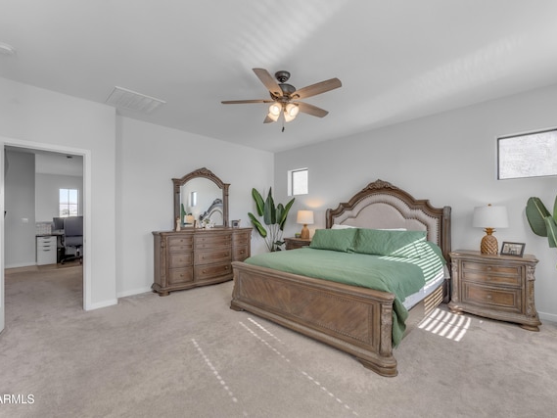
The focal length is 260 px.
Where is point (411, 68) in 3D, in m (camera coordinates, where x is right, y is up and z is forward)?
(1.40, 1.48, 2.76)

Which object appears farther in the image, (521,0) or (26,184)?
(26,184)

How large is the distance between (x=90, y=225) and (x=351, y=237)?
12.1 feet

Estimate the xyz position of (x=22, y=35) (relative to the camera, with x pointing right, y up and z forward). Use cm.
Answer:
(-220, 149, 226)

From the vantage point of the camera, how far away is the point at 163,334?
2.78 metres

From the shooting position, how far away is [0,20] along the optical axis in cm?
207

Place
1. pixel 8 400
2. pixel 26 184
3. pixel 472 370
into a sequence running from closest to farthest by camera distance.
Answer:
pixel 8 400
pixel 472 370
pixel 26 184

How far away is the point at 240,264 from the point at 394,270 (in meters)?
1.88

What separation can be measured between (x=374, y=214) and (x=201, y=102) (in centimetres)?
324

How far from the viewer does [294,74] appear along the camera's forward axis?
281cm

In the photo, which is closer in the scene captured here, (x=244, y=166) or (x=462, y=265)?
(x=462, y=265)

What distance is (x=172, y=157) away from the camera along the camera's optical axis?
4.71 m

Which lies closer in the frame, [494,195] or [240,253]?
[494,195]

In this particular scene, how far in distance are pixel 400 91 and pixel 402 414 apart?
3.29m

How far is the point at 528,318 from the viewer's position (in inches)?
114

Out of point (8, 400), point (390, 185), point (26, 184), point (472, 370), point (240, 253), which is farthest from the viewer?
point (26, 184)

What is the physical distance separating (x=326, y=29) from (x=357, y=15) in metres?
0.26

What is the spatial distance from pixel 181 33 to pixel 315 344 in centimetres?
307

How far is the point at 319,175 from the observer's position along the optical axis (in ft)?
18.2

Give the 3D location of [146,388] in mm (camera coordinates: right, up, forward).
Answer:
(-970, -1315, 1930)

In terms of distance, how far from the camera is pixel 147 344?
2574 mm

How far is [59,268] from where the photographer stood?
6212 mm

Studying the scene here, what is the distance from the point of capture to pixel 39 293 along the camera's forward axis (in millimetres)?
4223
